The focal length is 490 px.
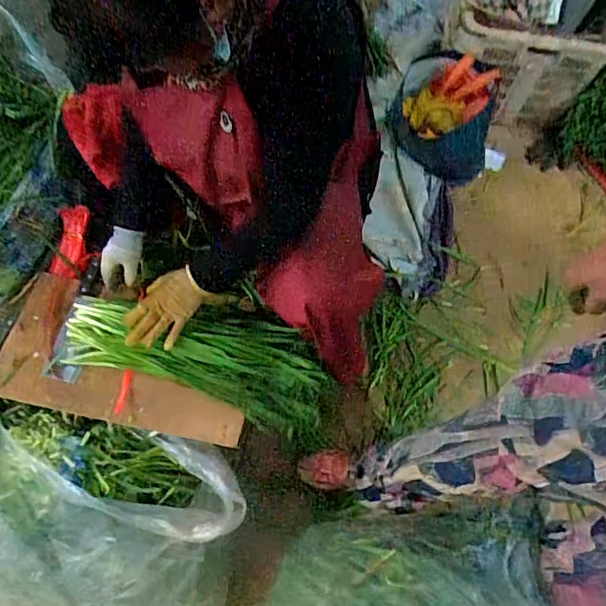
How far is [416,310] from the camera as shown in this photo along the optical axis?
4.671 feet

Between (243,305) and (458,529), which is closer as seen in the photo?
(458,529)

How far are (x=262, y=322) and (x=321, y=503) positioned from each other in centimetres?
43.5

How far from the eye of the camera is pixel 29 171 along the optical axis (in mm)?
992

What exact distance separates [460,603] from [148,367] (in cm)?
63.3

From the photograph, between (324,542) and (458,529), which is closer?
(458,529)

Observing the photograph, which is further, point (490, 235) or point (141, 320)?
point (490, 235)

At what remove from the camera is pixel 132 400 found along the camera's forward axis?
93.6 cm

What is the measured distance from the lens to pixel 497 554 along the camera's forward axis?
24.87 inches

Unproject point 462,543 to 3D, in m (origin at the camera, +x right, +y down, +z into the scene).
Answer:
(0.223, 0.335, 0.685)

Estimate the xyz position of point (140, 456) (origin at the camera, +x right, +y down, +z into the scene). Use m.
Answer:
(-0.315, 0.297, 0.955)

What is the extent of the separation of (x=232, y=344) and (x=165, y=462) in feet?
0.917

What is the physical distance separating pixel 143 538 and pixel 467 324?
1.023 metres

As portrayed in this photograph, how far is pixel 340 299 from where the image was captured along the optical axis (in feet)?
4.454

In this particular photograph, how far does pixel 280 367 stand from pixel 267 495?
333 millimetres

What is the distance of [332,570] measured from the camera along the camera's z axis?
737 mm

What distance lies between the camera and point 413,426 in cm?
126.9

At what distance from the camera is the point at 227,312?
94.2 centimetres

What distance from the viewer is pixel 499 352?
1.435 metres

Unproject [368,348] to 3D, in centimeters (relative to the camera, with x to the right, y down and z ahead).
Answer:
(18.0, 12.7, 135.6)

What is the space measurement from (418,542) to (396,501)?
0.806 ft

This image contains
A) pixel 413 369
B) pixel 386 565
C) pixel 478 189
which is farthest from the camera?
pixel 478 189

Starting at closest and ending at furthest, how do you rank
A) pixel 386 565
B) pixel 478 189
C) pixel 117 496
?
1. pixel 386 565
2. pixel 117 496
3. pixel 478 189
